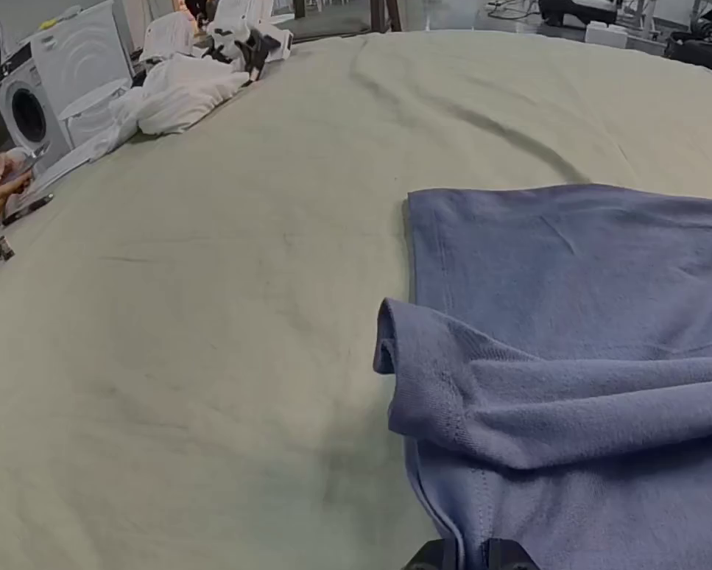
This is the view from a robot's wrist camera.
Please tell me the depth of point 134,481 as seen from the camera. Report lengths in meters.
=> Around 0.184m
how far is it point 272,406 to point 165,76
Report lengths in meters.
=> Around 0.583m
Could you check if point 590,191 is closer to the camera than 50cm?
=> Yes
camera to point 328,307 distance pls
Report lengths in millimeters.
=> Around 240mm
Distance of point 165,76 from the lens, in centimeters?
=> Around 56.2cm
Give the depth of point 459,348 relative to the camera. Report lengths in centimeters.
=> Around 15.5cm
